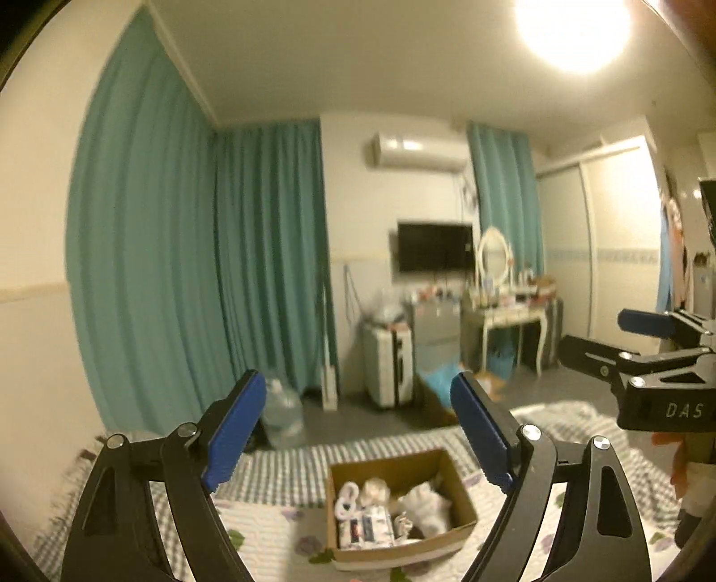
[request] Give me the depth of the spot at pixel x=470, y=344. (Unit: cm) Number only.
[reply] 211
[request] Point to an open box.
[reply] x=403, y=506
